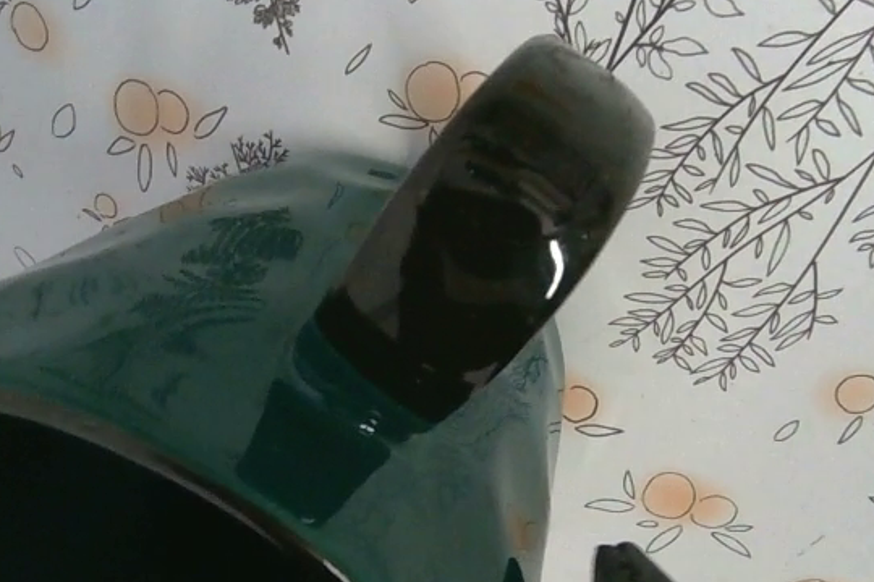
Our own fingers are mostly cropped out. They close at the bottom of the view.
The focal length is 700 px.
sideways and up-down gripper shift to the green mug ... Left: 19 mm; up: 40 mm
